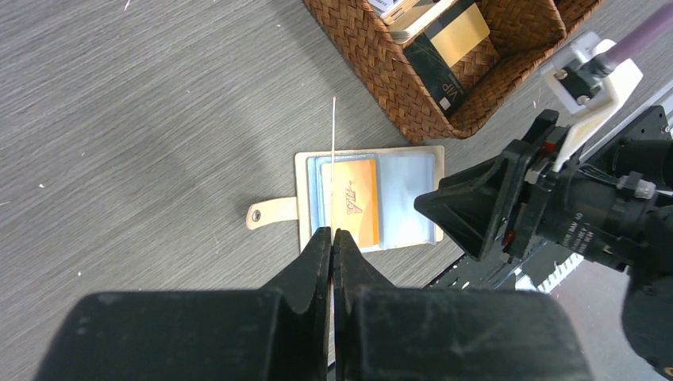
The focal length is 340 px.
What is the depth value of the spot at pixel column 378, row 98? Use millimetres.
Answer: About 328 millimetres.
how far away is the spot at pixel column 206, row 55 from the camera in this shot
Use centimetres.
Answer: About 28.2 centimetres.
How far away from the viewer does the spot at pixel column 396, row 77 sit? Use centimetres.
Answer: About 27.5 centimetres.
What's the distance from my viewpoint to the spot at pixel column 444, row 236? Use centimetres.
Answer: About 38.3 centimetres.
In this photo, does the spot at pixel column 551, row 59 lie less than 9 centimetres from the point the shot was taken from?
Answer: No.
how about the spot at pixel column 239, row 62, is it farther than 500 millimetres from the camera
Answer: No.
